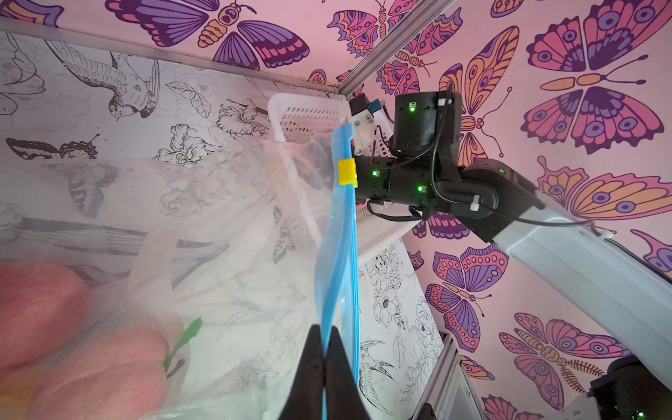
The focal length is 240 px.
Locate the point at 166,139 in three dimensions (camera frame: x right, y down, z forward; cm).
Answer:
(-21.7, -8.5, 32.2)

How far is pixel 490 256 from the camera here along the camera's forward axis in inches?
22.25

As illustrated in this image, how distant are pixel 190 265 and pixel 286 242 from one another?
0.485 feet

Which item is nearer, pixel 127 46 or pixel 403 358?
pixel 127 46

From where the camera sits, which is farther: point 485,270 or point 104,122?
point 485,270

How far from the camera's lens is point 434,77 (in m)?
0.563

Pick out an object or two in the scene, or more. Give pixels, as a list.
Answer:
- clear bag (218, 218)
- yellow slider (346, 172)

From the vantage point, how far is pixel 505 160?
1.656ft

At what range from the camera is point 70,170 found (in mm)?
248

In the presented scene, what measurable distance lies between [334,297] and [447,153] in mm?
217

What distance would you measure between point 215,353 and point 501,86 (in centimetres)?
66.9

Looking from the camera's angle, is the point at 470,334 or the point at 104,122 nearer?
the point at 104,122

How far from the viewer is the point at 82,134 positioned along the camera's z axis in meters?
0.263

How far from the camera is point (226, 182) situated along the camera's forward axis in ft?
1.186

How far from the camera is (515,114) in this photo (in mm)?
481

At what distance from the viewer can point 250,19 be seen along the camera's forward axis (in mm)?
394

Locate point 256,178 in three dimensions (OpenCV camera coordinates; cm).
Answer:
(-11.7, -4.3, 39.9)

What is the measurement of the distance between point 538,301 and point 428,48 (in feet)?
1.958
